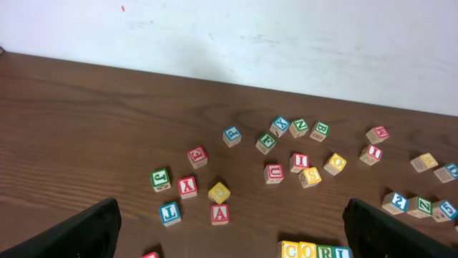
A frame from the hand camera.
Input: For alignment with the red-lettered cube @ <187, 183>, what lateral step should the arm take?
Output: 8.1 centimeters to the left
Input: left or right of the gripper, the yellow-topped cube @ <218, 193>?
Output: left
Input: Would moving the gripper 60 centimeters in its pointing direction leave it still before the yellow-topped cube @ <218, 193>? Answer yes or no.
Output: no
Input: Forward gap along the gripper's pointing direction between gripper tips and the red-lettered cube @ <187, 183>?
Output: around 27.2 centimeters
